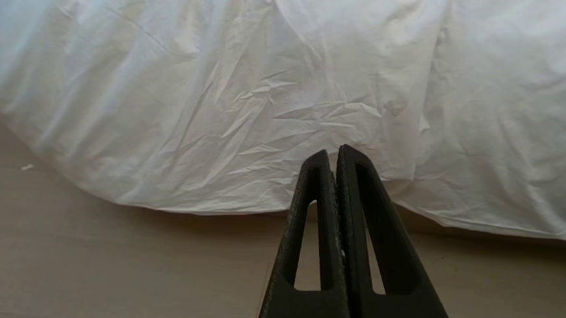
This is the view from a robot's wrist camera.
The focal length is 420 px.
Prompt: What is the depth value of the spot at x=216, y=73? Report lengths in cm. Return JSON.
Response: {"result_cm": 63.9}

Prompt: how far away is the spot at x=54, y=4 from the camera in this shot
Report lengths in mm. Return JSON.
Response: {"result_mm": 664}

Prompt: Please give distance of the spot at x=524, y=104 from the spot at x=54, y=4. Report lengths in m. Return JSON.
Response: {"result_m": 0.693}

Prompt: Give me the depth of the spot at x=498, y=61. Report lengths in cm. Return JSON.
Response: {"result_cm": 55.0}

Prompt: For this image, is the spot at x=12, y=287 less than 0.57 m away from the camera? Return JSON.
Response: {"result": false}

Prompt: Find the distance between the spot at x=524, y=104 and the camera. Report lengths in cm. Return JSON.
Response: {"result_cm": 55.8}

